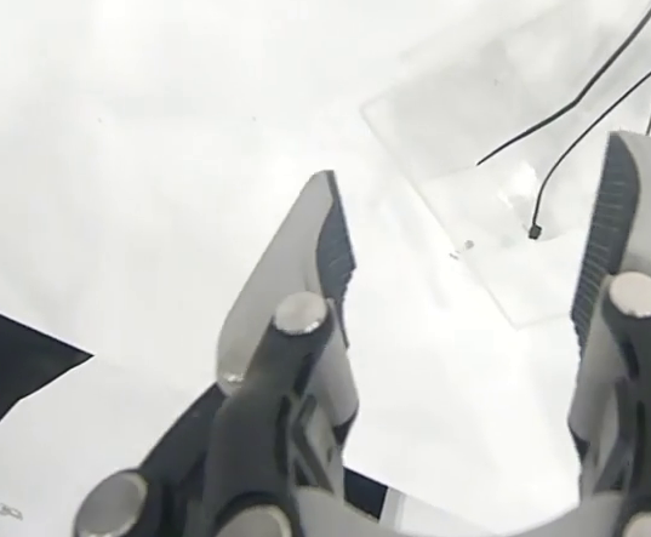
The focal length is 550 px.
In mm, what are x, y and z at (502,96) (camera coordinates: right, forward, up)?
(60, 169, 58)

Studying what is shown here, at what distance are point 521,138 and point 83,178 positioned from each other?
0.694 ft

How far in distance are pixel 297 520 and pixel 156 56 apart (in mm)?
199

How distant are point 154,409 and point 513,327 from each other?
1860mm

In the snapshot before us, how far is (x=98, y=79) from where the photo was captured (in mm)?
243

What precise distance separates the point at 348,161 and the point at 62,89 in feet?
0.426

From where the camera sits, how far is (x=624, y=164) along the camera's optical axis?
0.305 ft

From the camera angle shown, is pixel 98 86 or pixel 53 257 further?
pixel 53 257

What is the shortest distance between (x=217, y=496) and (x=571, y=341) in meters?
0.193

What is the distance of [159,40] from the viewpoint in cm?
21.6

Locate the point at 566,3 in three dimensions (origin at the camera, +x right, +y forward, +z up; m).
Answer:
(0.072, 0.140, 0.080)

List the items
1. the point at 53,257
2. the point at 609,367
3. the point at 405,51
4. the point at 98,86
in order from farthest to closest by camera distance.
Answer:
the point at 53,257 > the point at 98,86 > the point at 405,51 > the point at 609,367

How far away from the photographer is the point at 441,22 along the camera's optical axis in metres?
0.162

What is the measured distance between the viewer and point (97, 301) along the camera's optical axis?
358 millimetres

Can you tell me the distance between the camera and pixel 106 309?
1.186 ft

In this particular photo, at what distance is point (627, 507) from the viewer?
0.060 meters

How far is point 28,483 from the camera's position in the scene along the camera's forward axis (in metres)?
2.688

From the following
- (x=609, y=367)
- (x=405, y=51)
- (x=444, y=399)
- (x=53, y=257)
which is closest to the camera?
(x=609, y=367)

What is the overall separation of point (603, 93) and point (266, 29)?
0.120m

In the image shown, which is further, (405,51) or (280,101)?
(280,101)

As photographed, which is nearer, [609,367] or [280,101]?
[609,367]

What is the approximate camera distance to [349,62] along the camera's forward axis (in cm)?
18.6

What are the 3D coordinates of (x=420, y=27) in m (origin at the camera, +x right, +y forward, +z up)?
(0.031, 0.166, 0.080)
